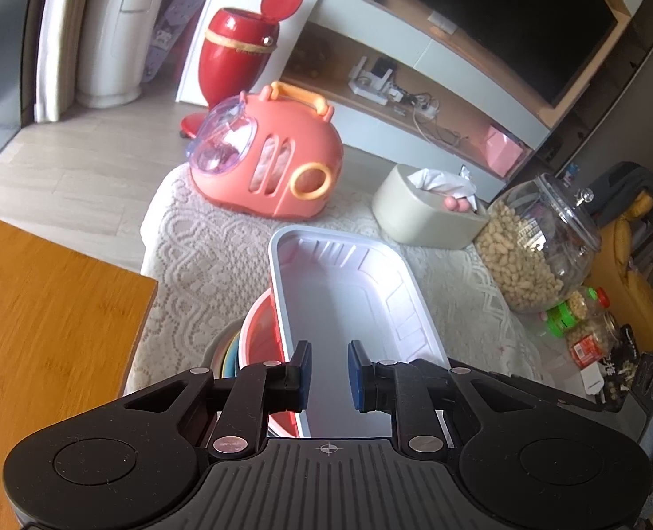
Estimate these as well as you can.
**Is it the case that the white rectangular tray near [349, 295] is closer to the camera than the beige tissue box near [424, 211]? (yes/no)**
Yes.

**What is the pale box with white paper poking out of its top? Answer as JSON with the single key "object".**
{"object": "tissue box"}

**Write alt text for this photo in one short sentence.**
A black gripper hovers over a lace-covered table holding a white tray, a pink carrier and other household items.

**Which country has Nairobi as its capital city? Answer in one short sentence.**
Nairobi is the capital of Kenya.

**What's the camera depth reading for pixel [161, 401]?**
Around 7.6 cm.

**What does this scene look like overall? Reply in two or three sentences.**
A black two-jawed gripper is reaching over a table covered with a white lace cloth in what looks like a living room. Household items are set out on the cloth, including an empty white tray, a pink carrier, a tissue box and a clear jar. A TV cabinet and a pale floor can be seen in the background.

